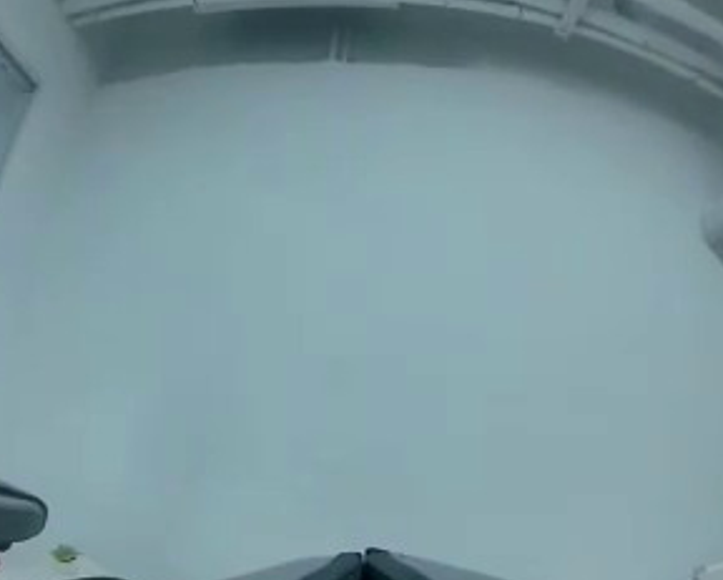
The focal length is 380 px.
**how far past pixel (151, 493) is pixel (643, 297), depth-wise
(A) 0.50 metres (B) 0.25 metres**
(B)

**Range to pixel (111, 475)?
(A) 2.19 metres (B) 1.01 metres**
(B)

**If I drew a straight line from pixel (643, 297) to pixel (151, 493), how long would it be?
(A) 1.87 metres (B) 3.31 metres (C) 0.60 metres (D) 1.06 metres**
(A)

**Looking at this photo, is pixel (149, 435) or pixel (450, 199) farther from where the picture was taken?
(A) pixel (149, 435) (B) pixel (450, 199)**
(B)

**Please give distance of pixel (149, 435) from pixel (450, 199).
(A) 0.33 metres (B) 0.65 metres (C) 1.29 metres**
(C)

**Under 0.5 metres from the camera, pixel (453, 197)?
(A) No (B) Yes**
(A)

